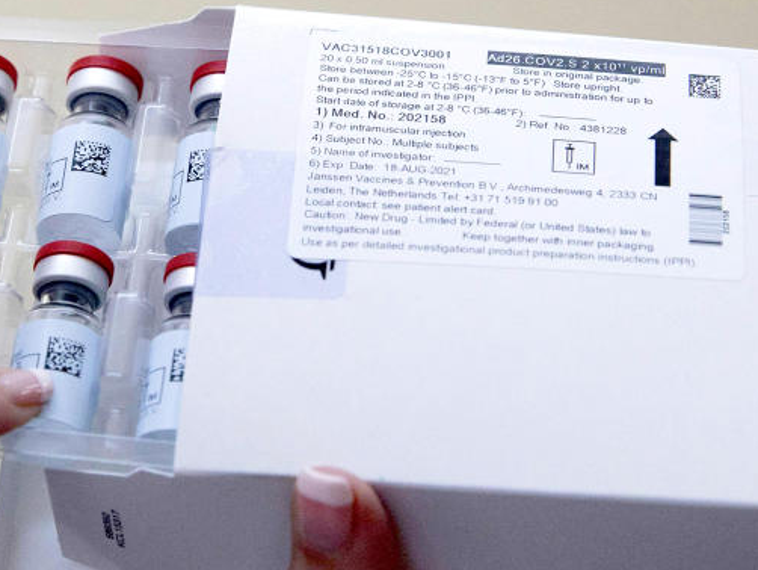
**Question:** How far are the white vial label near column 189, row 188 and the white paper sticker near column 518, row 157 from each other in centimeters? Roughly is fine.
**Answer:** 6 cm

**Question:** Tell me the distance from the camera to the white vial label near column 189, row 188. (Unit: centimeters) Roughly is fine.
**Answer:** 29 cm

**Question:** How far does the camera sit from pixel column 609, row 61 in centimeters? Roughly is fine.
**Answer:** 29 cm

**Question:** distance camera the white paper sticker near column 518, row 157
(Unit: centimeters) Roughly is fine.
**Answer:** 28 cm

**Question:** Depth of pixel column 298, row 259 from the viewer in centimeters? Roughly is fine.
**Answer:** 27 cm

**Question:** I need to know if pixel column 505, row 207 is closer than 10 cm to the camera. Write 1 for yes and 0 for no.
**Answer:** 0

